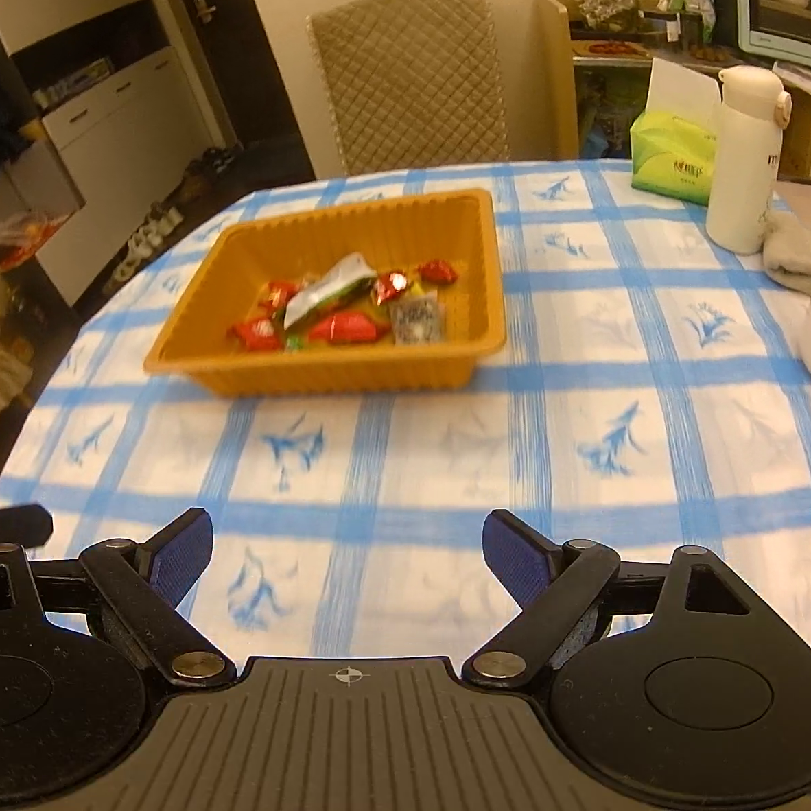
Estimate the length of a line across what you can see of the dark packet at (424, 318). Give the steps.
Actual span ≈ 4.2 cm
Opposite edges: (391, 322), (443, 317)
Span in the image = √((443 − 391)² + (322 − 317)²) = 52 px
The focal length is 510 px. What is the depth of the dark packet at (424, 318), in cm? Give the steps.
Distance from the camera = focal length × actual span ÷ span in the image = 510 × 4.2 ÷ 52 = 41.2 cm
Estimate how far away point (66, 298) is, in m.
2.057
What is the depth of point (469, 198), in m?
0.435
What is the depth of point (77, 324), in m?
2.094
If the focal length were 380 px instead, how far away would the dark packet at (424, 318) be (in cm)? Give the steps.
Distance from the camera = focal length × actual span ÷ span in the image = 380 × 4.2 ÷ 52 = 30.7 cm
